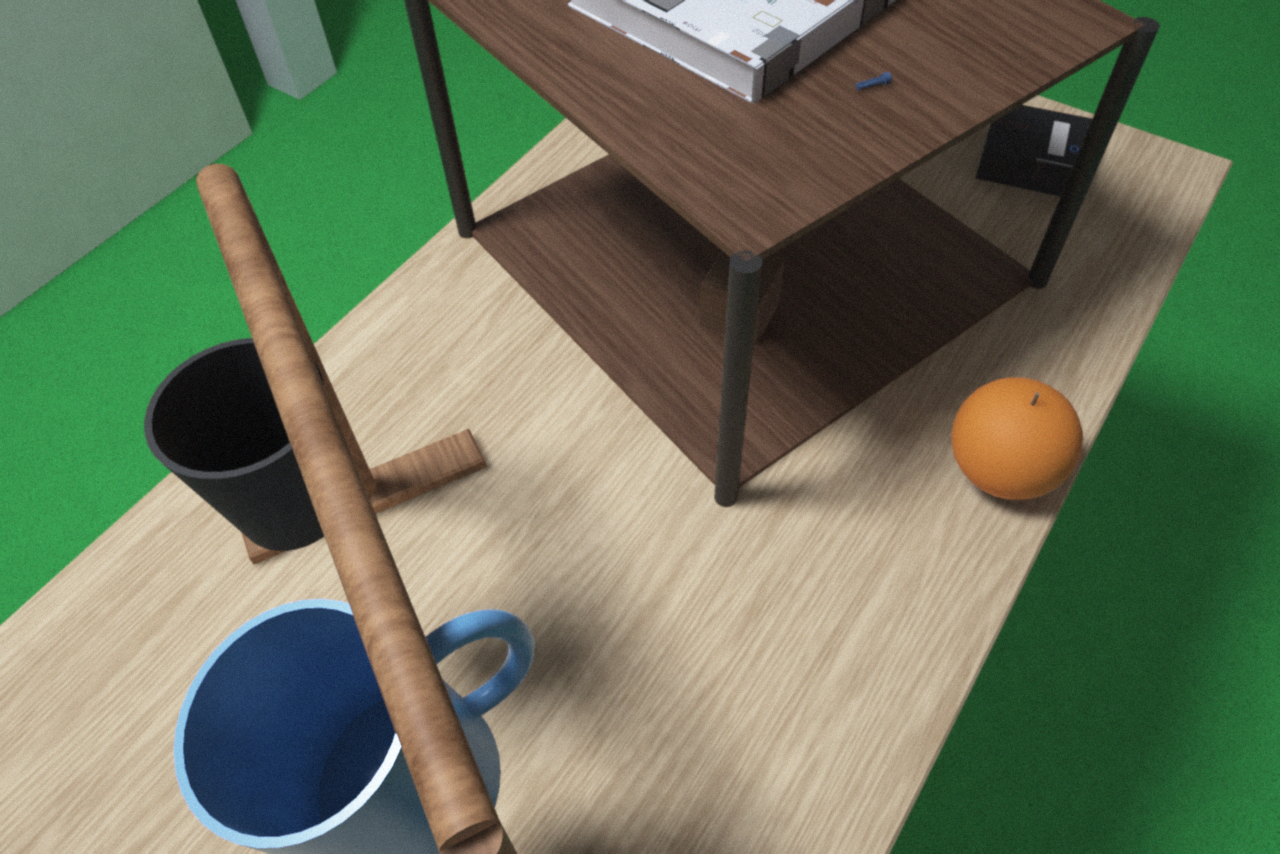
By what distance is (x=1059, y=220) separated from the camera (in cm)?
70.3

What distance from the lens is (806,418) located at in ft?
2.243

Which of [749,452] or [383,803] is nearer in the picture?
[383,803]

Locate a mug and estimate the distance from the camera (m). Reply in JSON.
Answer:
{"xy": [322, 733], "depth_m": 0.403}

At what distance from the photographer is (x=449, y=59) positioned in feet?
6.621

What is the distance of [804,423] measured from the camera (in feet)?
2.235

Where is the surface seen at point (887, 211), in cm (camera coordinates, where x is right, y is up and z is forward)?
(20.0, 17.4, 80.3)

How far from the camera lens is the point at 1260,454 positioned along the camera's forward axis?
4.630 feet

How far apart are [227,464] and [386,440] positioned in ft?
0.805

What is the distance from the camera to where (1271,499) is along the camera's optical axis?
4.488ft

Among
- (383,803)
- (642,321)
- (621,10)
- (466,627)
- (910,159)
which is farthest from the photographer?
(642,321)

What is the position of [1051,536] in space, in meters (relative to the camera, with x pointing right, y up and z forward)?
(0.557, -0.148, 1.343)

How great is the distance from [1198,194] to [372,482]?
692mm

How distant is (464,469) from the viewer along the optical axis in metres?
0.661

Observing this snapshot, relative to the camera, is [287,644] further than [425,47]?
No

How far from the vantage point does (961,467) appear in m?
0.634

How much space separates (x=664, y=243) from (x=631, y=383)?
143mm

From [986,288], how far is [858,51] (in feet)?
0.811

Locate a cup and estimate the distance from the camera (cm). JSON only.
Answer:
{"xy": [230, 433], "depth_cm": 44.0}
